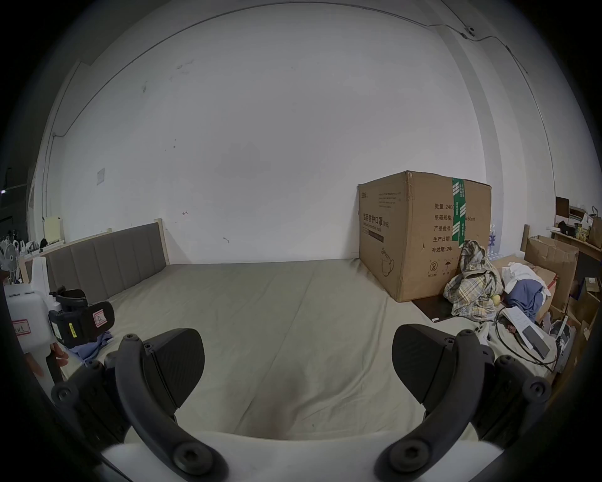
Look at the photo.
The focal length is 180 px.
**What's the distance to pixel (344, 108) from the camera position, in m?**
Maybe 0.960m.

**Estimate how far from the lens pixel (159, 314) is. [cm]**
About 53.5cm from the camera.

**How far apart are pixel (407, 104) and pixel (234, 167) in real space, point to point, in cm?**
Straight line: 136.0cm.

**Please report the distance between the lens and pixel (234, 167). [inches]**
Its depth is about 42.4in.

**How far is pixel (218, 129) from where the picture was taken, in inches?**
I'd say 39.9in.

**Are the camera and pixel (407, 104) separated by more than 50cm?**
Yes.

